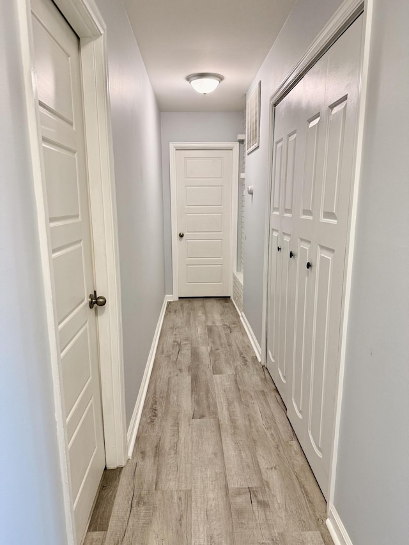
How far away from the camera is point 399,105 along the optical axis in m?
0.96

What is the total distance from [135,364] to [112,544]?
3.07 feet

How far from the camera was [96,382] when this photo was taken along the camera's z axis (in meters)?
1.60

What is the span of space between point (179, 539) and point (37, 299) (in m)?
1.20

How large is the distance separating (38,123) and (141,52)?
6.86ft

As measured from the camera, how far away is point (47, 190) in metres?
1.06

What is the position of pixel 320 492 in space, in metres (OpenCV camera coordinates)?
(0.55, 1.05, 1.61)

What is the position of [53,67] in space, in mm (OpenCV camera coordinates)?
(-505, -686, 1129)

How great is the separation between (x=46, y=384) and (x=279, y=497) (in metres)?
1.28

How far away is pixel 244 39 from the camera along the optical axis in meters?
2.35

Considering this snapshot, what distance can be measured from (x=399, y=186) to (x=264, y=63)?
2.24m

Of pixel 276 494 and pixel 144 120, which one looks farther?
pixel 144 120

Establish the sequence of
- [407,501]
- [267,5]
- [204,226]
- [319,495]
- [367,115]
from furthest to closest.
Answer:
[204,226] > [267,5] > [319,495] > [367,115] > [407,501]

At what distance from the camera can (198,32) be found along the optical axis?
223 centimetres

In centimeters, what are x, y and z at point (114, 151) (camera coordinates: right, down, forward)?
(-44, -59, 164)

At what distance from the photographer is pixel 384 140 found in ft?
3.39

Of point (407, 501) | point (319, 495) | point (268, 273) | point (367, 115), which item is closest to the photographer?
point (407, 501)

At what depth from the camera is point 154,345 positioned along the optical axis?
3.10m

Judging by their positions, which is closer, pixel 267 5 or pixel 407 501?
pixel 407 501

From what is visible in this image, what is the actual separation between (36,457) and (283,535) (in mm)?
1125

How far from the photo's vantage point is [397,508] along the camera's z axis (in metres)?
0.97

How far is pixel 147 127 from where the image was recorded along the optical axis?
9.88 feet

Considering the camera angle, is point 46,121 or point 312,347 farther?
point 312,347
